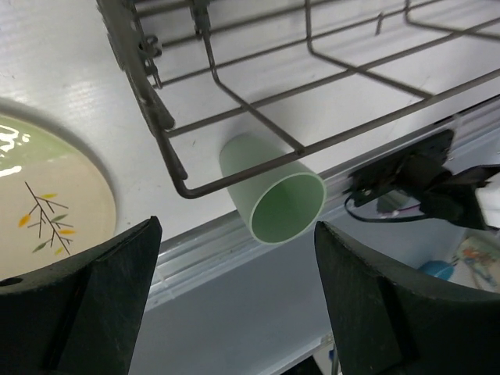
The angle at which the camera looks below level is 47 degrees.
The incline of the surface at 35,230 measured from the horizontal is 0 degrees.
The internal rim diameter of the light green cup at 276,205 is 72 mm.
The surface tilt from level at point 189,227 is 0 degrees.
